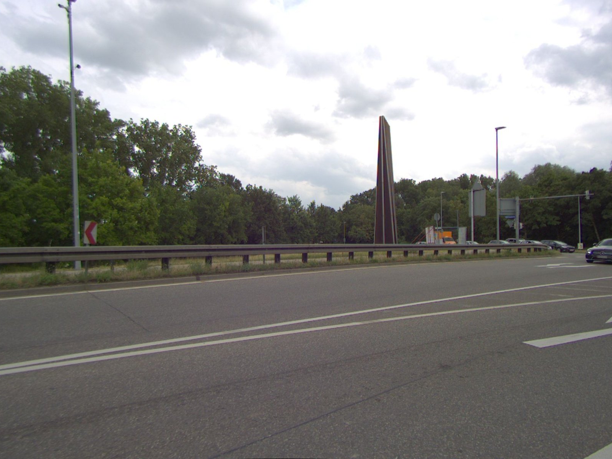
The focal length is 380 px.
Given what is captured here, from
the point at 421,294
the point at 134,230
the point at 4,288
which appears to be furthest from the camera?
the point at 134,230

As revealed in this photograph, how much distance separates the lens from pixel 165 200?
57910 millimetres

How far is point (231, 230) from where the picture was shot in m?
68.4

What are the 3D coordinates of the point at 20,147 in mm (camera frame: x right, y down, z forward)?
(-48410, -13435, 61358)

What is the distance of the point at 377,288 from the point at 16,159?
71276 millimetres

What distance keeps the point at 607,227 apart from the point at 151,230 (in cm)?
7113

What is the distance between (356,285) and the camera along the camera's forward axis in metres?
9.33

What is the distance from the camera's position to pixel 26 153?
59143mm

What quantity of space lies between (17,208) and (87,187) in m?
10.6

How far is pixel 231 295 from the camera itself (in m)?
7.42

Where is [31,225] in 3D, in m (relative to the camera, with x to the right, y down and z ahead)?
(-32.83, -0.43, 43.33)

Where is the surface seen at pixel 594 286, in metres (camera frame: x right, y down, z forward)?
(8.12, 1.56, 11.09)

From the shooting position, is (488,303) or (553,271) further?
(553,271)

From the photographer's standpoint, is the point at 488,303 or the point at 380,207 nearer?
the point at 488,303

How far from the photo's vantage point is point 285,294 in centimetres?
761

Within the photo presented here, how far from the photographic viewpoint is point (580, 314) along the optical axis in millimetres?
7062

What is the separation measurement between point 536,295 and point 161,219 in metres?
56.6

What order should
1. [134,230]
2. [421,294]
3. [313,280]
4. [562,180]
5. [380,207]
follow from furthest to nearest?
1. [562,180]
2. [134,230]
3. [380,207]
4. [313,280]
5. [421,294]

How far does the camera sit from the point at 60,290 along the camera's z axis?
6758mm

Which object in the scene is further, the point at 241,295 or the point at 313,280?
the point at 313,280

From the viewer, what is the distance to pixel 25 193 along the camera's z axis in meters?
43.9

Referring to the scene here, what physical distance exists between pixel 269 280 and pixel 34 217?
47.0m

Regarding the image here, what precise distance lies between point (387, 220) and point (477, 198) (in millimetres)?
12659
